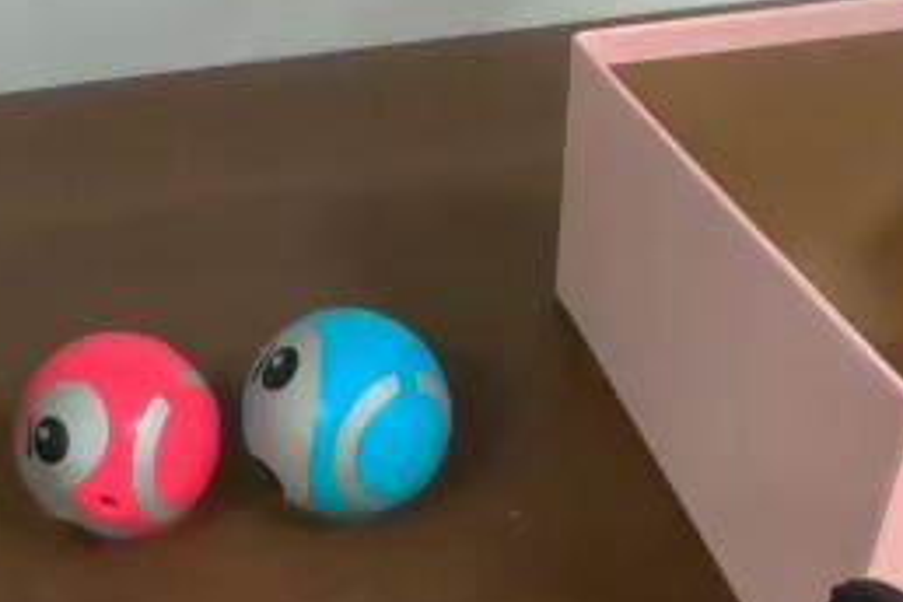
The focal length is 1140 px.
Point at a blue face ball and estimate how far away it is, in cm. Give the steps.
Position in the image: (344, 404)
Endpoints: (246, 411), (449, 411)
Apparent size = 449 − 246 = 203 px
Actual size ≈ 5.6 cm
Depth = focal length × actual size ÷ apparent size = 1140 × 5.6 ÷ 203 = 31.4 cm
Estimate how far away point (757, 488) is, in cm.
28.1
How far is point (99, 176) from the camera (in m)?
0.53
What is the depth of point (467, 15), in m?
0.63
